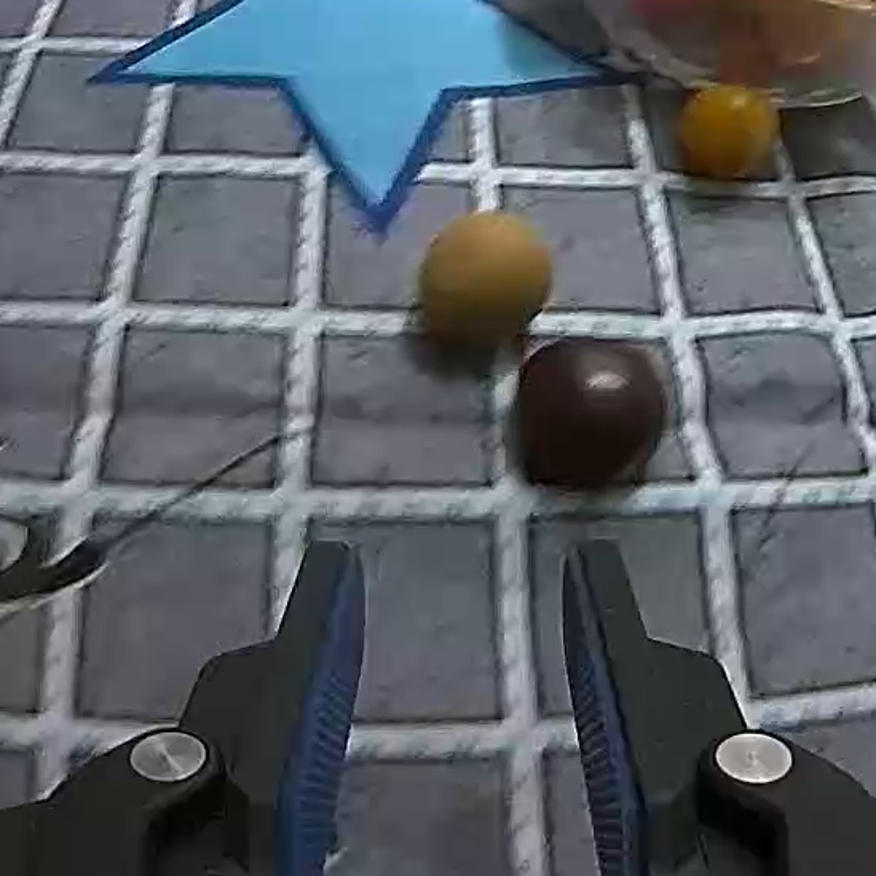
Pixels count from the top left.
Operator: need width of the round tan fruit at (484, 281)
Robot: 2.5 cm.
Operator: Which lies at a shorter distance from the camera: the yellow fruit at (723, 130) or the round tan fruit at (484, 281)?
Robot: The round tan fruit.
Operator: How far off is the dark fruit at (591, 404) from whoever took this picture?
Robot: 16.8 cm.
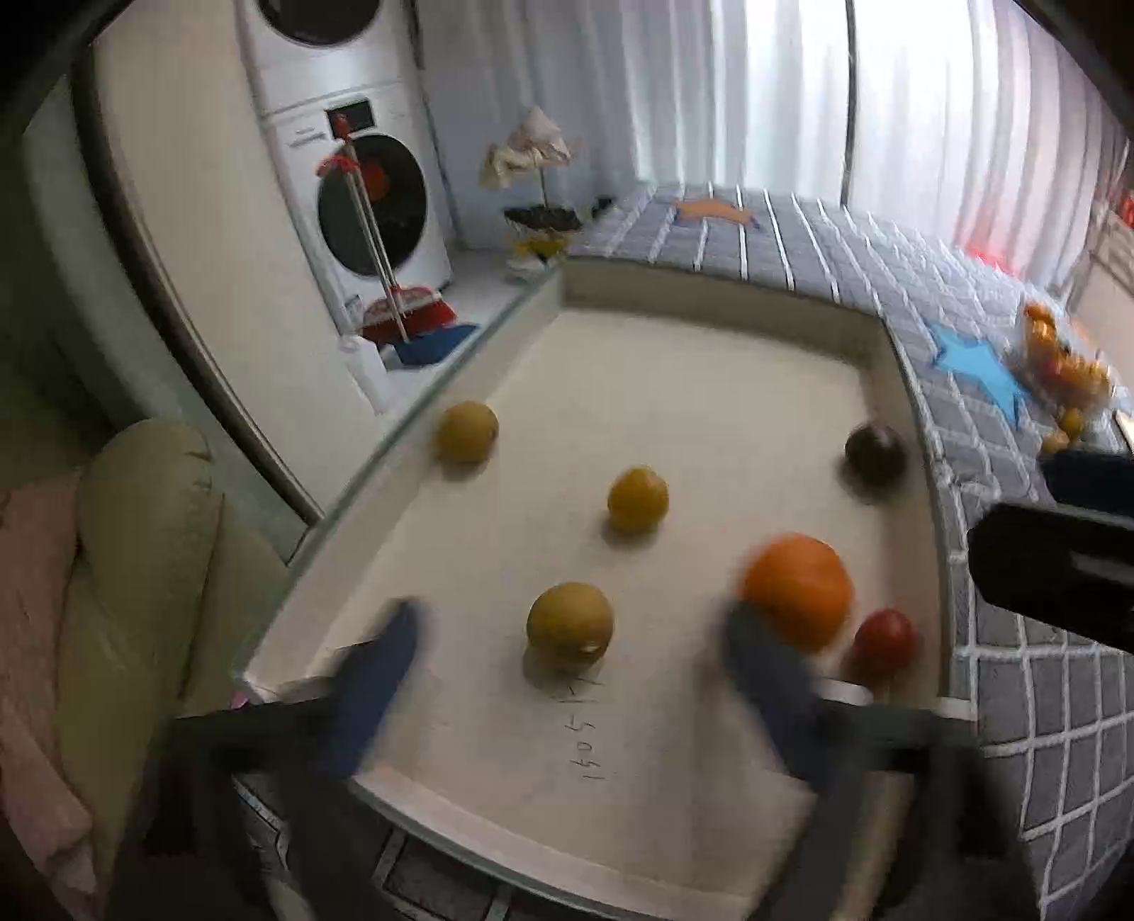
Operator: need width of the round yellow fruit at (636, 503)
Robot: 2.1 cm.
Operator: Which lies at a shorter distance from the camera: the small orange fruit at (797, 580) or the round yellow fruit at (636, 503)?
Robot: The small orange fruit.
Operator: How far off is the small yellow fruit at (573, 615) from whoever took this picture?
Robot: 11.3 cm.
